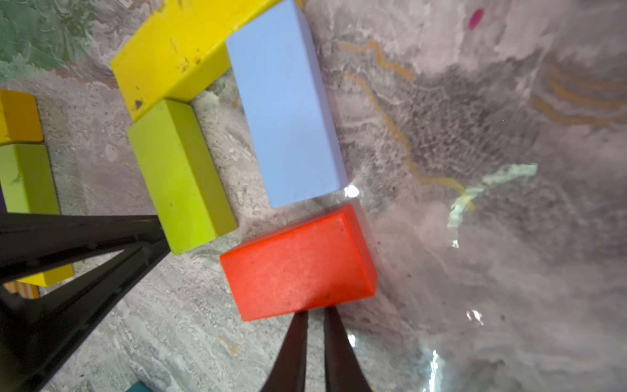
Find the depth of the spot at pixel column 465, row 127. 7.2 cm
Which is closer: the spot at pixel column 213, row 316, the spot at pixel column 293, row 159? The spot at pixel column 293, row 159
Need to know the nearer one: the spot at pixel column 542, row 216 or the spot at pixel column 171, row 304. The spot at pixel column 542, row 216
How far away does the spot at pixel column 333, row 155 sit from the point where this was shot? 7.3 cm
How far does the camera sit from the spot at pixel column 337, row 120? 8.5 cm
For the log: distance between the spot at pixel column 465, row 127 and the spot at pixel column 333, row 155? 4.4 cm
